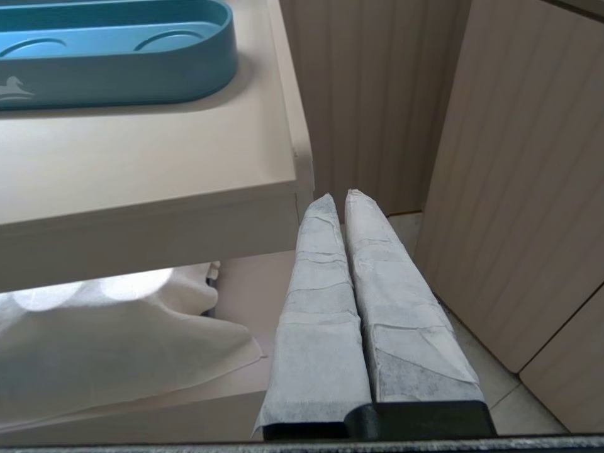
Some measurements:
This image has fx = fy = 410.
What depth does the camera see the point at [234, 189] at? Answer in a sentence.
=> The image puts the point at [234, 189] at a depth of 296mm.
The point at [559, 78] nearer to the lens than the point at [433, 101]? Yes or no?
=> yes
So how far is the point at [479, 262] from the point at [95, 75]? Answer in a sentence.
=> The Euclidean distance from the point at [479, 262] to the point at [95, 75] measures 833mm.
